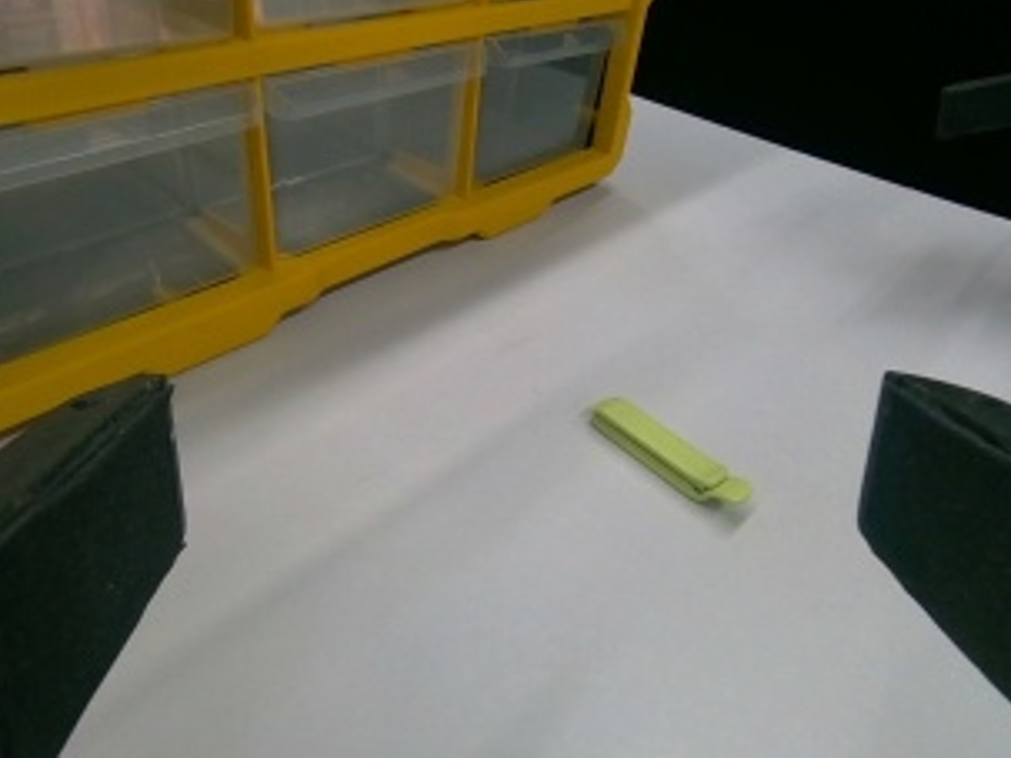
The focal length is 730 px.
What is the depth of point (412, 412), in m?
0.288
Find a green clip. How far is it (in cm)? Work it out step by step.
Location: (642, 435)
Edge pixels: (599, 407), (736, 503)
Size in pixels = √((736 − 599)² + (503 − 407)²) = 167 px
Real size ≈ 6.1 cm
Distance from the camera = focal length × real size / size in pixels = 730 × 6.1 / 167 = 26.7 cm
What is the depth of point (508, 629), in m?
0.215
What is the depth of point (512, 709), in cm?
19.6
